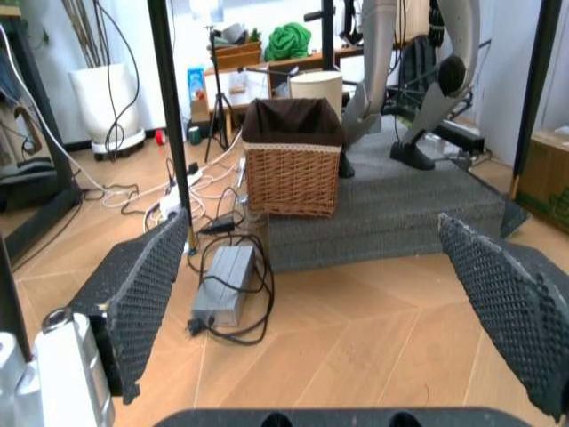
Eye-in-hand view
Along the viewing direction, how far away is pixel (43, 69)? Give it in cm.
234.7 centimeters
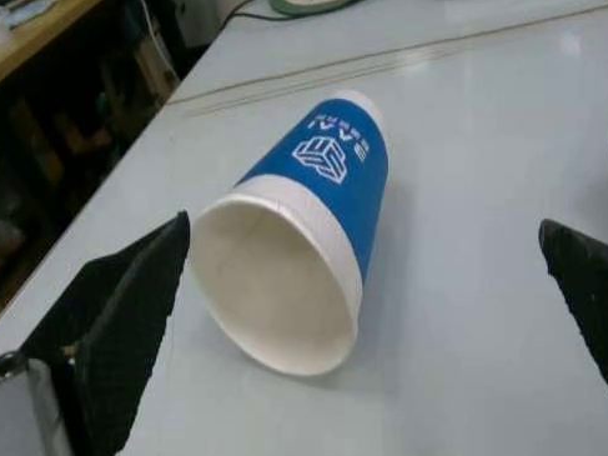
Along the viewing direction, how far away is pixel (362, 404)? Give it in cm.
19.1 centimeters
